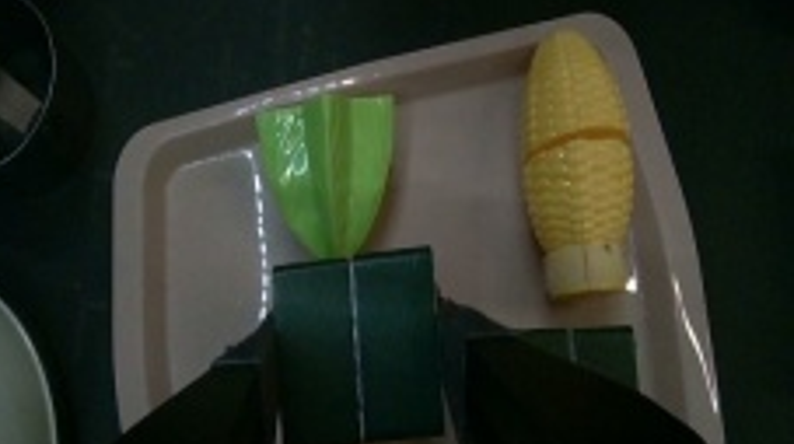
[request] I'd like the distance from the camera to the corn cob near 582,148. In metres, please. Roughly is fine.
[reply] Around 0.21 m.
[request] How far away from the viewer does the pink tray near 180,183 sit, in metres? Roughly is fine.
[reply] It's about 0.25 m away.
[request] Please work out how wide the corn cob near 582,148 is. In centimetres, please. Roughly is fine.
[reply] 4 cm or so.
